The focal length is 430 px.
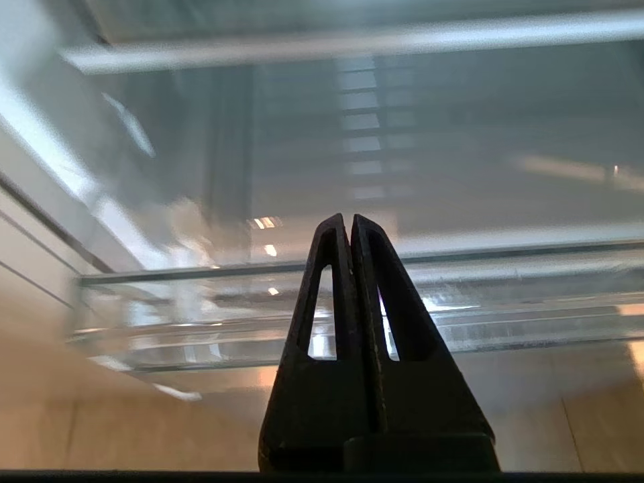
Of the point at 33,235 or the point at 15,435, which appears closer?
the point at 33,235

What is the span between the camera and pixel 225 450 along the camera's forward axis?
3.406ft

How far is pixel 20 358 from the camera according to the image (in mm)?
603

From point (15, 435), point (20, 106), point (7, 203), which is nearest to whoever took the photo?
point (20, 106)

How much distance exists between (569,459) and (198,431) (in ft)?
2.825

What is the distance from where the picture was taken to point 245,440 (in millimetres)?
1041

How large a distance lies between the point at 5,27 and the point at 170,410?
104.5 cm

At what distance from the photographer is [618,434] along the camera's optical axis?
1.022 metres

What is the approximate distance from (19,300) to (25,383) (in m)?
0.385

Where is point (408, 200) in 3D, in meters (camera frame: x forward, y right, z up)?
(0.371, 0.074, 0.036)

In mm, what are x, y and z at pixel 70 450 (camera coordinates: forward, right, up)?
(1046, -606, -503)

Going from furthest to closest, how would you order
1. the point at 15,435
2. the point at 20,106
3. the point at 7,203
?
the point at 15,435, the point at 7,203, the point at 20,106

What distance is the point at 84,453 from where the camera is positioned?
1042 millimetres

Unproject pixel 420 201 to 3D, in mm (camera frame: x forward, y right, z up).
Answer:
(369, 84, 34)

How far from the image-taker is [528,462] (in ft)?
3.266

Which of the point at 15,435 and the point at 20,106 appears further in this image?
the point at 15,435

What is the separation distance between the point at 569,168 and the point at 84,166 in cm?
37.5

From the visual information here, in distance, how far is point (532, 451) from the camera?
1011mm

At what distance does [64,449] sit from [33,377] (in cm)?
47.8

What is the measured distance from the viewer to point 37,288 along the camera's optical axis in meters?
0.420

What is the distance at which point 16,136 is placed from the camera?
233 millimetres

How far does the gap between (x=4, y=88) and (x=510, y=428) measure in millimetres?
1136

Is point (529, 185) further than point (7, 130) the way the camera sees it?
Yes
